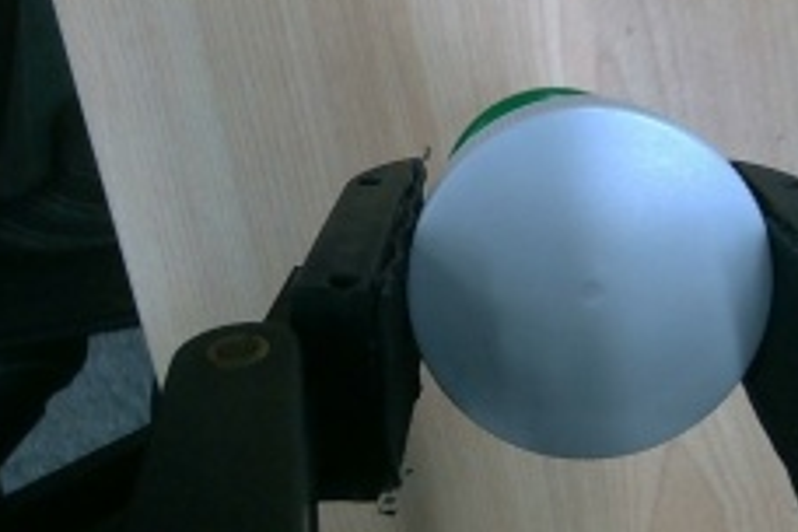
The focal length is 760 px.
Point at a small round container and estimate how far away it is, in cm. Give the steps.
Pixel: (589, 278)
Endpoints: (427, 201), (749, 362)
Apparent span = sqrt((749 - 427)^2 + (362 - 201)^2) = 360 px
Actual span ≈ 4.0 cm
Distance = focal length * actual span / apparent span = 760 * 4.0 / 360 = 8.4 cm
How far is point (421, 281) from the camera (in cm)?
8.3
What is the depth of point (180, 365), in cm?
6.7
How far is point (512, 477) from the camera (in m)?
0.210
